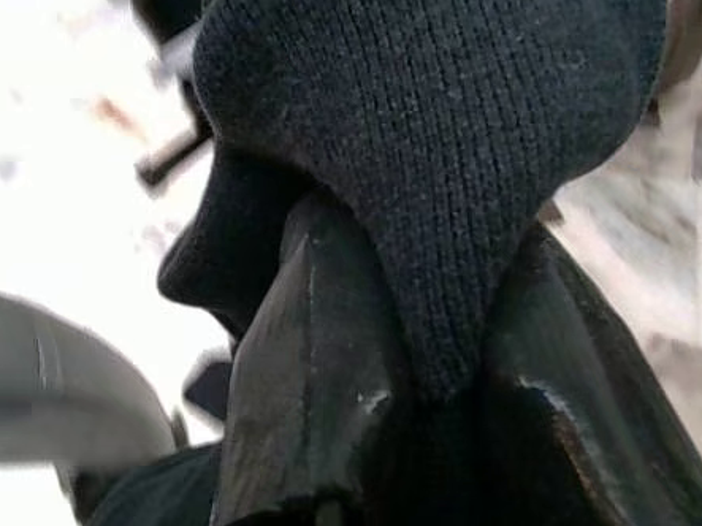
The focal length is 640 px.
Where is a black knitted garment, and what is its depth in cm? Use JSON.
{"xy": [433, 56], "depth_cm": 6.3}
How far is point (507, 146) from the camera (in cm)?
6.1
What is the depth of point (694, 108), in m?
1.161
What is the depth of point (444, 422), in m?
0.061
